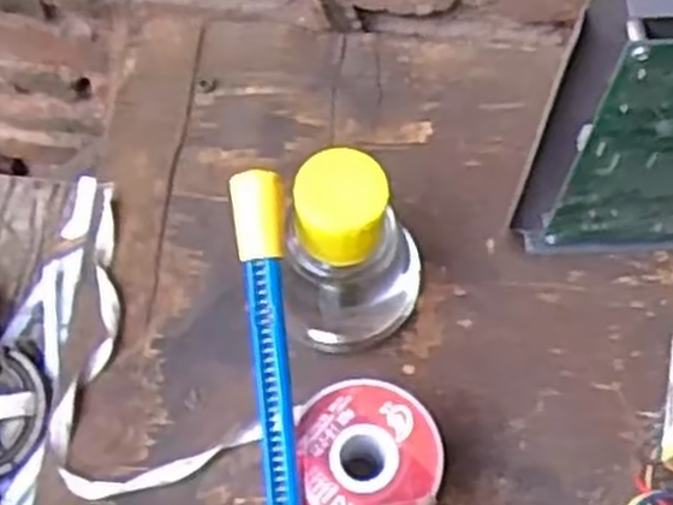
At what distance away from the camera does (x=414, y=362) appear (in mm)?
470

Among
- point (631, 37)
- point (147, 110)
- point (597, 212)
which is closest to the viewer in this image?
point (631, 37)

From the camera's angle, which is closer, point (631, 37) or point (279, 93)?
point (631, 37)

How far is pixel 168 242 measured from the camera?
0.489m

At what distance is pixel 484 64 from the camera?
526mm

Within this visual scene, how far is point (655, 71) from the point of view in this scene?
334mm

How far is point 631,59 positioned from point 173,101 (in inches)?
10.67

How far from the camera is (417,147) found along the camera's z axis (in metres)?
0.517

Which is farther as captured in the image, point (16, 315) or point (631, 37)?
point (16, 315)

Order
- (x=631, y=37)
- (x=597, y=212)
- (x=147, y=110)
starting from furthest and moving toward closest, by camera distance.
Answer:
(x=147, y=110)
(x=597, y=212)
(x=631, y=37)

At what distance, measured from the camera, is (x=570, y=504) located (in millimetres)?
436

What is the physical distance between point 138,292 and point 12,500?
0.113 meters

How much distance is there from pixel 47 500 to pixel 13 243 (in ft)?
0.452

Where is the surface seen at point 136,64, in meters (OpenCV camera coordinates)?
(-0.110, -0.103, 0.522)

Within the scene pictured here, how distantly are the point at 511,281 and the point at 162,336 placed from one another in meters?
0.177

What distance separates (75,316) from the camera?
47.1cm

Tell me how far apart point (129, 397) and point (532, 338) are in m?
0.200

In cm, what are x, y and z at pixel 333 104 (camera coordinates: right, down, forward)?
(-0.2, -8.3, 52.8)

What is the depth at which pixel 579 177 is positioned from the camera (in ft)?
1.335

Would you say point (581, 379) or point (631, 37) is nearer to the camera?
point (631, 37)

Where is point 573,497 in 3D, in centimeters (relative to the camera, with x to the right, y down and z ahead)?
(11.0, 11.3, 43.7)

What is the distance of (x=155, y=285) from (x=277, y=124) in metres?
0.112

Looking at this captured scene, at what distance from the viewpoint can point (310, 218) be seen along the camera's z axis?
15.29 inches
